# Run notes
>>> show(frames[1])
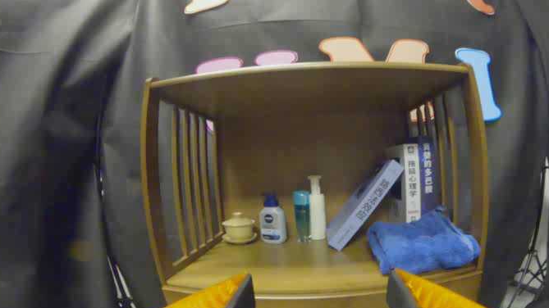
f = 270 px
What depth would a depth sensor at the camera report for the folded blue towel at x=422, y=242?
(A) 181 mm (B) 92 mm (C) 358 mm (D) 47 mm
C
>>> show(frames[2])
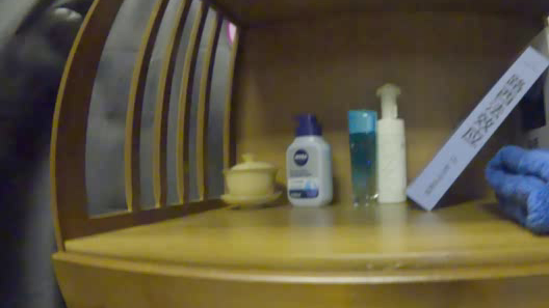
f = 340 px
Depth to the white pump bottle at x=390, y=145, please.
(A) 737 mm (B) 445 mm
B
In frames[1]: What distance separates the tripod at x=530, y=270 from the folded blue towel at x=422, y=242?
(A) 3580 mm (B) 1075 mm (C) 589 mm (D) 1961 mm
B
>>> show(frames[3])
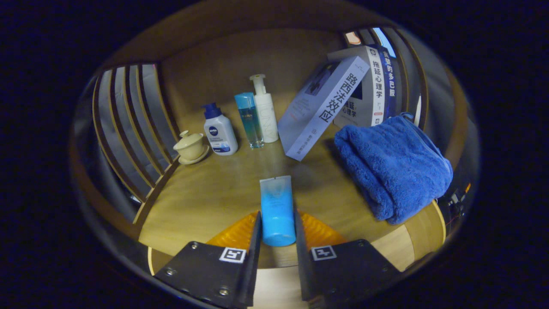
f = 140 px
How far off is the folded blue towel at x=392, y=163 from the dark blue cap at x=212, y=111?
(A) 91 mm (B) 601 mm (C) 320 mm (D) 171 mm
C
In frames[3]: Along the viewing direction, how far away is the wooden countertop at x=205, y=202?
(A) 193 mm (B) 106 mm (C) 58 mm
A
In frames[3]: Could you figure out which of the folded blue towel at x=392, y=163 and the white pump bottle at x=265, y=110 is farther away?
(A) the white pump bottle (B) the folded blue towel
A
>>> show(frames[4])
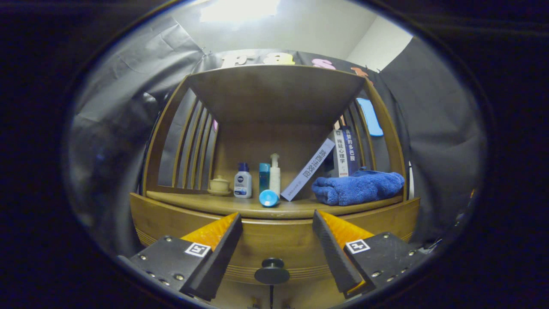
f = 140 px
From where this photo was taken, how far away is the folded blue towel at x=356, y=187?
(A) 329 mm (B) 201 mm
B
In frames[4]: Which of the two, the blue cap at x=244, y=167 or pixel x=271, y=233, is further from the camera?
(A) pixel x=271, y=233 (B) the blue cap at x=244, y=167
B
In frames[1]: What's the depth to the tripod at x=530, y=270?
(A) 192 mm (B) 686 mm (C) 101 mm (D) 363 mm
B
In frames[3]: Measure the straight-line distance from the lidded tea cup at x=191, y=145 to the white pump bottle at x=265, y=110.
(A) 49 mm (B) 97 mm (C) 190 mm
C
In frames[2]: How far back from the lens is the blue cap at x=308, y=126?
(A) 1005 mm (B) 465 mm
B
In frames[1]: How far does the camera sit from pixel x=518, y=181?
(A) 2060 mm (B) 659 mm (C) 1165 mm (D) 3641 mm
B
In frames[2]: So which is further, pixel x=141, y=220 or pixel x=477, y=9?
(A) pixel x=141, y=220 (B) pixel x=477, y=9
B
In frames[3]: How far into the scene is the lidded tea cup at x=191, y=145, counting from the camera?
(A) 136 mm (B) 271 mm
B
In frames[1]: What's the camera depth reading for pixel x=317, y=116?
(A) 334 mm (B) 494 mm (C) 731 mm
C
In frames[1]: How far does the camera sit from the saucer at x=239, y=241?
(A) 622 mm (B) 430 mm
A
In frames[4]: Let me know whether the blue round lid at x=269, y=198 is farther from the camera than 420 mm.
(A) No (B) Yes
A
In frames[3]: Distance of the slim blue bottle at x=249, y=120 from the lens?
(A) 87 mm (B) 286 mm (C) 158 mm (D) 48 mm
B
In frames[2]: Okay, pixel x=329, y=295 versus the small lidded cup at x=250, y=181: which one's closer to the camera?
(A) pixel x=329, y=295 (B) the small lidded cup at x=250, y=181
A
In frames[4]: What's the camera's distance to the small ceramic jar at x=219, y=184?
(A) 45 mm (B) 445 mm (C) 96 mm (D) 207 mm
B
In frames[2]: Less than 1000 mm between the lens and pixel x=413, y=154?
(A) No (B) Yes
B
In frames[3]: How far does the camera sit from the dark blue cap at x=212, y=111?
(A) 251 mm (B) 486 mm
A
